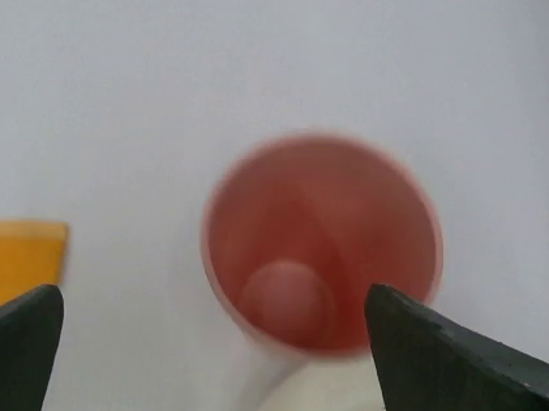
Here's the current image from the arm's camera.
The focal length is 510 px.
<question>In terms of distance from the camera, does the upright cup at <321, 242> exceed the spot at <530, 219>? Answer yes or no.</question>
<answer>No</answer>
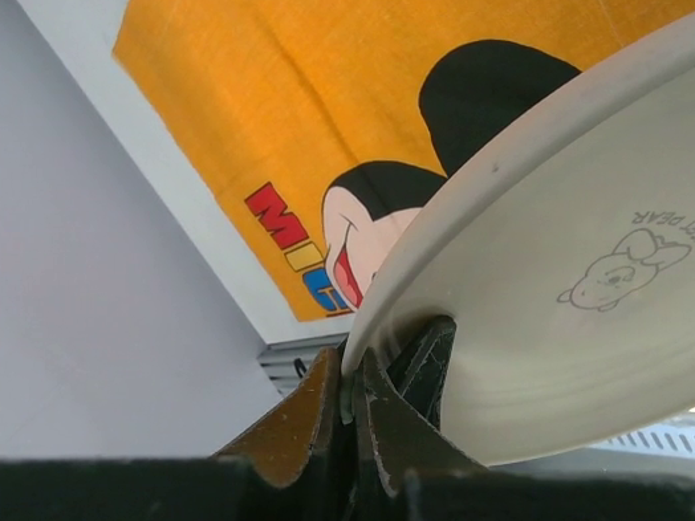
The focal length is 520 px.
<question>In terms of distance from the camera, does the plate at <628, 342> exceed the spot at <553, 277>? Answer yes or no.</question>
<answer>Yes</answer>
